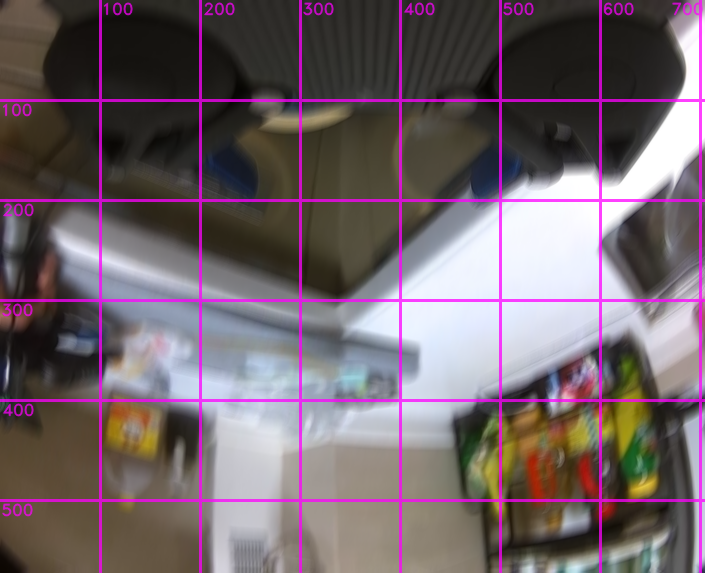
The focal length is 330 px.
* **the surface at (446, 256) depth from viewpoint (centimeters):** 25
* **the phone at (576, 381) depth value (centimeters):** 44
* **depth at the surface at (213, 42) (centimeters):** 4
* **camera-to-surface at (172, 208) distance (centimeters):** 31
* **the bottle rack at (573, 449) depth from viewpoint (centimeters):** 42
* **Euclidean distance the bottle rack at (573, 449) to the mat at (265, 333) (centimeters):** 54
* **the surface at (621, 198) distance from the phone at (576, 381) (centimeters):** 38
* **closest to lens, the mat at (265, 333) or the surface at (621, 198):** surface at (621, 198)
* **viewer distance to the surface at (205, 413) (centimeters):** 63
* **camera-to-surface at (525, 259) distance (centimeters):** 26
